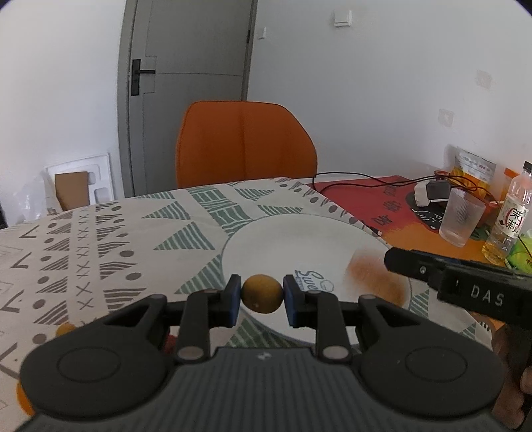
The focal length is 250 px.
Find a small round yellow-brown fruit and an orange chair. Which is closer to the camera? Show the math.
Small round yellow-brown fruit: at (262, 299), depth ≈ 12.8 cm
Orange chair: at (246, 143), depth ≈ 76.7 cm
Compare the depths: 12.8 < 76.7
Closer: small round yellow-brown fruit
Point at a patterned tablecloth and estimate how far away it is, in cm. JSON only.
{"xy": [100, 239], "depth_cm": 29.2}
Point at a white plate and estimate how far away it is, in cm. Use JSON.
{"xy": [299, 239], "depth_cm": 31.9}
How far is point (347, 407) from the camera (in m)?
0.039
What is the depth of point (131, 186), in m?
1.463
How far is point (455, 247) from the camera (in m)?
0.390
